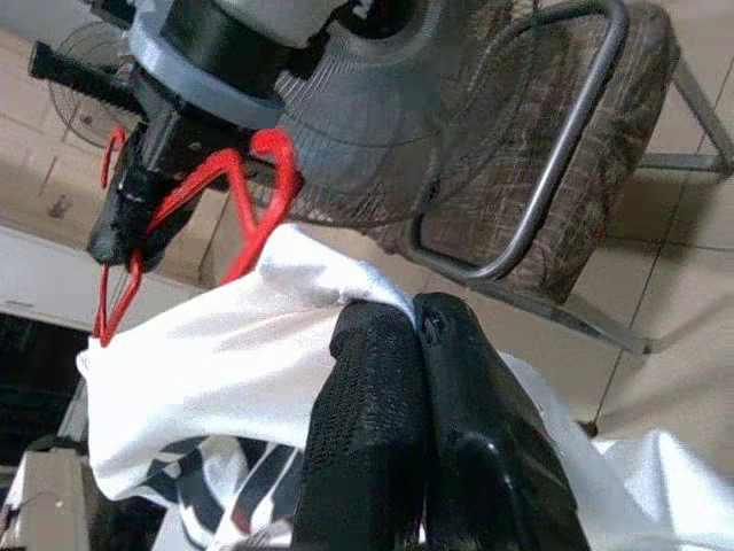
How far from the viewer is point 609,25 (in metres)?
0.588

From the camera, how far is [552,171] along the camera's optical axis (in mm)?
582

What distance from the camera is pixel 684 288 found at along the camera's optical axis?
2.651ft

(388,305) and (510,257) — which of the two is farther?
(510,257)

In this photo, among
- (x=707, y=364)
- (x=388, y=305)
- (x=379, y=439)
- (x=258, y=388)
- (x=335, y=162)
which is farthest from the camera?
(x=707, y=364)

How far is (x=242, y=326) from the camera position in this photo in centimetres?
12.2

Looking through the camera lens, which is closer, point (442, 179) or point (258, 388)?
point (258, 388)

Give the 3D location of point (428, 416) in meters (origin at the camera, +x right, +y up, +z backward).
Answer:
(0.008, -0.019, -0.062)

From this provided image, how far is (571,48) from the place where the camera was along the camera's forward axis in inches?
25.45

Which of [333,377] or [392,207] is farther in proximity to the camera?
[392,207]

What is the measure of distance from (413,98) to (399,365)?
492mm

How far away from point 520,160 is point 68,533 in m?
1.186

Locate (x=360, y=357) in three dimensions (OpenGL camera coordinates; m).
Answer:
(-0.001, -0.012, -0.070)

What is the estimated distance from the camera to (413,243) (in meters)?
0.714

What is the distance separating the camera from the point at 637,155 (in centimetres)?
61.1

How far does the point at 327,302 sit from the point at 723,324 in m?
0.894

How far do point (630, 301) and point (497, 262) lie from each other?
43.2cm

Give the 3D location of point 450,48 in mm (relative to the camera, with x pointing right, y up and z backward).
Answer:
(92, 250, -504)

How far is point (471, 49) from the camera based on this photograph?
1.702ft

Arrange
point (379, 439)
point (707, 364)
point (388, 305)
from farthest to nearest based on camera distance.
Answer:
point (707, 364), point (388, 305), point (379, 439)

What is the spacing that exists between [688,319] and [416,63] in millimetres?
661

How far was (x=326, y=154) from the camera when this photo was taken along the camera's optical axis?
1.676 feet

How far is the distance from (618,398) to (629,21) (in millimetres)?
617
